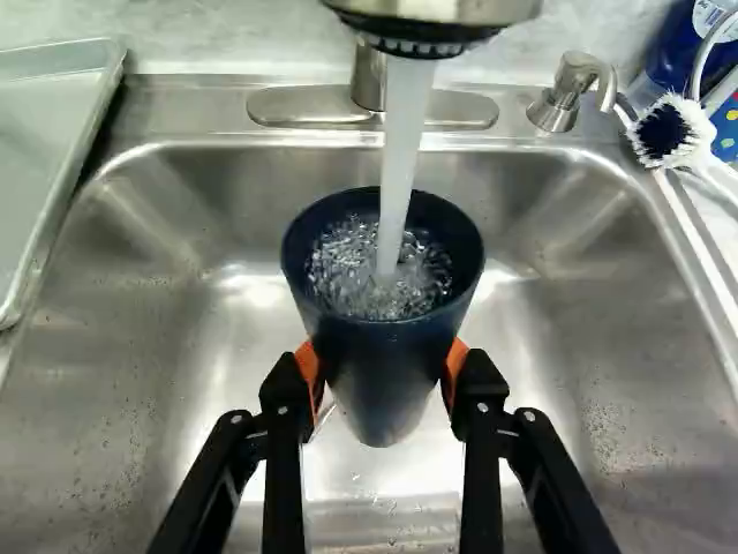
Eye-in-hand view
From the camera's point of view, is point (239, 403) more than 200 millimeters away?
yes

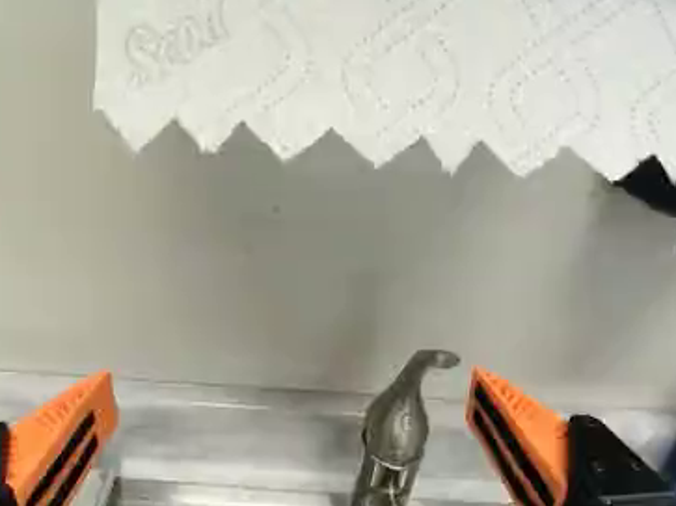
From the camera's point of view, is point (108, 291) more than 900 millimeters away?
no

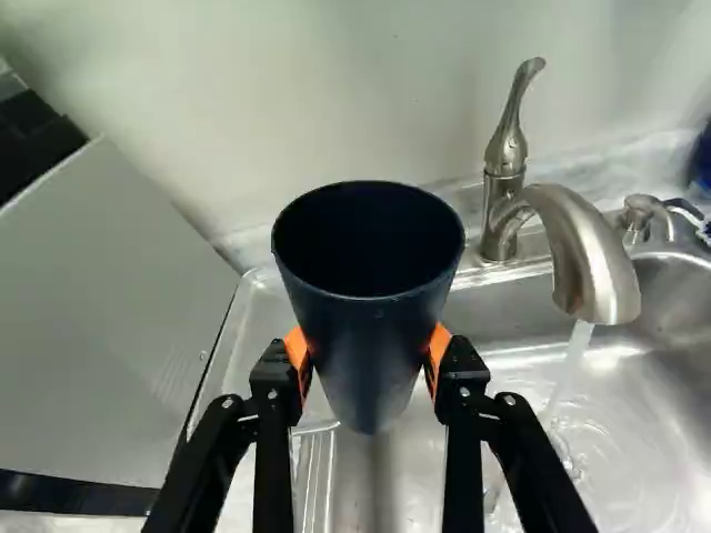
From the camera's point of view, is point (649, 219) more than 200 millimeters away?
yes

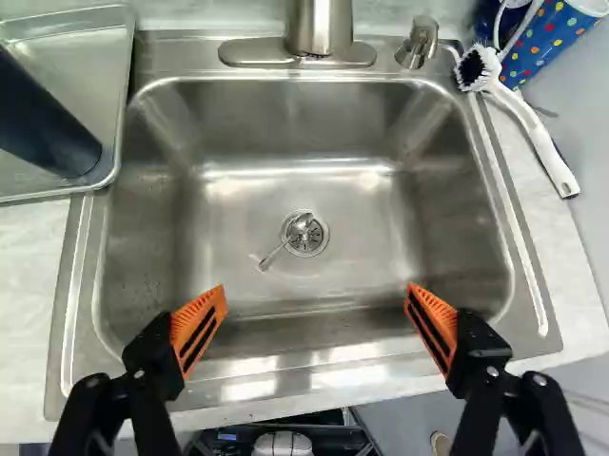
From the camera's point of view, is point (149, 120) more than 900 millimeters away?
no

